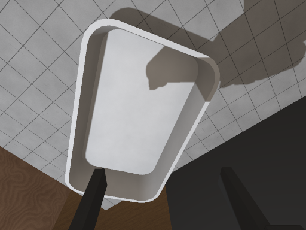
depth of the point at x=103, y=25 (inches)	6
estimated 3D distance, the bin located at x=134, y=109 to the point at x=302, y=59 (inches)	11
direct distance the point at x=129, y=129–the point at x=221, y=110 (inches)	7
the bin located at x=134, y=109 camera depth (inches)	10
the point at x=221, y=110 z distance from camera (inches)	11
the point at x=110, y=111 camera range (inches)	10
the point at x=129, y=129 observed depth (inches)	11
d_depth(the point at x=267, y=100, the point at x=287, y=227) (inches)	8
